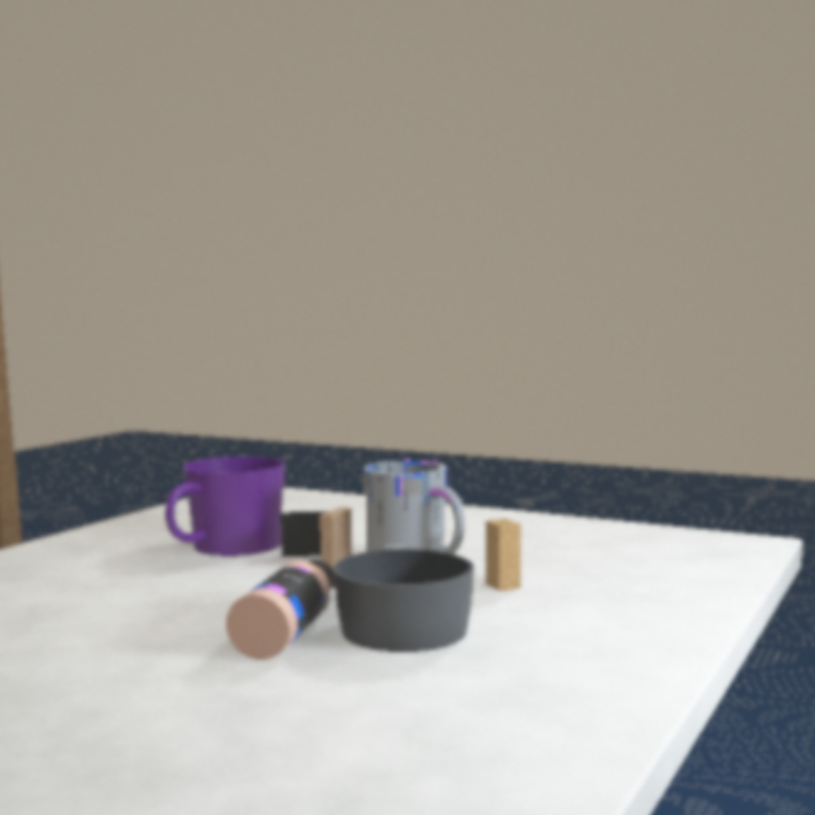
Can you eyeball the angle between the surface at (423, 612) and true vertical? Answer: 5°
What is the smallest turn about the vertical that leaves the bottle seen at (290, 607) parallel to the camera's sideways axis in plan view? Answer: 76°
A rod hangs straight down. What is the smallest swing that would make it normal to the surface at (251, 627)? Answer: 90°
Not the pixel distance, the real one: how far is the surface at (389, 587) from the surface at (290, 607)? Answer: 70 mm
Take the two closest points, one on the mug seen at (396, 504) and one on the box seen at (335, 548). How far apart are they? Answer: 13 mm
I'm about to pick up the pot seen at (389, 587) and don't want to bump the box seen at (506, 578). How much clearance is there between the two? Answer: 73 mm
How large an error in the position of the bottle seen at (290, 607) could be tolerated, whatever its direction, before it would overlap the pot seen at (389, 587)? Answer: 9 mm
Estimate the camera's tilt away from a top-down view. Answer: 84°
